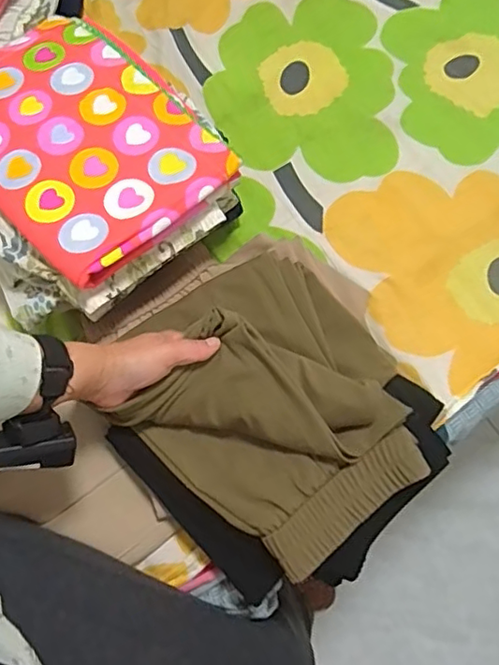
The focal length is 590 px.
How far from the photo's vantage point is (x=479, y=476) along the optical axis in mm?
1174

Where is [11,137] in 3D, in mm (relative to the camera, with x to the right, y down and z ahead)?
(-238, -195, 553)

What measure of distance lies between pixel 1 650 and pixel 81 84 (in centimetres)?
50.3

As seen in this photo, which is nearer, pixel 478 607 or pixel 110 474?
pixel 110 474

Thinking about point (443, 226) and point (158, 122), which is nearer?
point (158, 122)

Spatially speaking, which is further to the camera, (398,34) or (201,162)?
(398,34)

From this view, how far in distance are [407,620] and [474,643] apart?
11.4 centimetres

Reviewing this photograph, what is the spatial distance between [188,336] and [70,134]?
23.5 centimetres

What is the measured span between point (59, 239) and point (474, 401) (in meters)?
0.460

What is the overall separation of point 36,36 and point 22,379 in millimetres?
418

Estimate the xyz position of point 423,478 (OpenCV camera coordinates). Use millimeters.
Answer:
(158, 132, 580)

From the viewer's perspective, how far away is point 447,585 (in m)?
1.110

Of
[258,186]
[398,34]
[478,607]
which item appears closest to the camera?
[258,186]

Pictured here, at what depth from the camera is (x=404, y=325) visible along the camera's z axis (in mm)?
669

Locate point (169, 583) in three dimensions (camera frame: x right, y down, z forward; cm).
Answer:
(-8.0, 24.1, 59.0)

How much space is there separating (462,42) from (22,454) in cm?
74.0

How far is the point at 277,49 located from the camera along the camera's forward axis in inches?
30.01

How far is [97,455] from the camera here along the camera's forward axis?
0.585 metres

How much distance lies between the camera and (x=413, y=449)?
580mm

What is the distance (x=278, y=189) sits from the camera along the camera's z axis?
2.296 feet

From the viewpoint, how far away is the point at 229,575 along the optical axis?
0.592m

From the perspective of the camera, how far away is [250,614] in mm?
621

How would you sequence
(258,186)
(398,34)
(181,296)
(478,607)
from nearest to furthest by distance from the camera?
(181,296) → (258,186) → (398,34) → (478,607)
